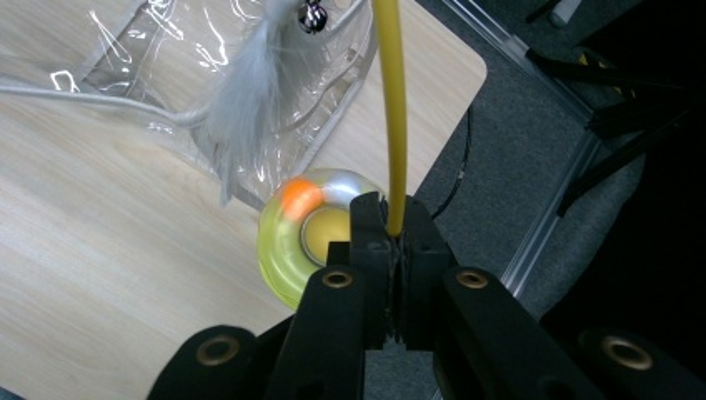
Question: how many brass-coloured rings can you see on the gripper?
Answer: There are four brass-coloured rings.

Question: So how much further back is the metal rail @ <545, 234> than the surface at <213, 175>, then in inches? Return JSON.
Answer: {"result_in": 33.7}

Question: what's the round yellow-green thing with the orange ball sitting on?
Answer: the light wood tabletop

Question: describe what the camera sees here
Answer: A black gripper holds a thin yellow rod above a light wood table with a round yellow-green object, a clear plastic bag and a fluffy grey-white tuft, with dark carpet off to the right.

